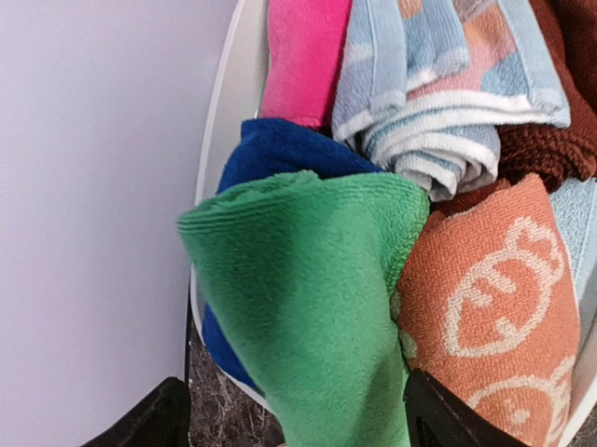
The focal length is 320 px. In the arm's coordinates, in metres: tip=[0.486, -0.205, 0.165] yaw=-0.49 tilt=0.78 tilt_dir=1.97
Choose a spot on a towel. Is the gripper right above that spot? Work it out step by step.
Towel: at (297, 253)
Where the gripper would land: (328, 374)
Gap right in the picture ~ -0.005 m
Gap up in the picture ~ 0.045 m
Picture right, in the arm's axes = (cos(yaw), sin(yaw)) = (cos(-0.49), sin(-0.49)) = (0.882, -0.471)
Picture up, in the arm's axes = (-sin(yaw), cos(yaw)) = (0.471, 0.882)
Move = gap right * picture right + gap up * picture up = -0.005 * (0.882, -0.471) + 0.045 * (0.471, 0.882) = (0.017, 0.042) m
Target = tip + move = (0.486, -0.205) + (0.017, 0.042) = (0.503, -0.163) m
Length of the move = sqrt(0.017**2 + 0.042**2) = 0.045 m
Lined up (within 0.02 m)? 0.045 >= 0.02, so no
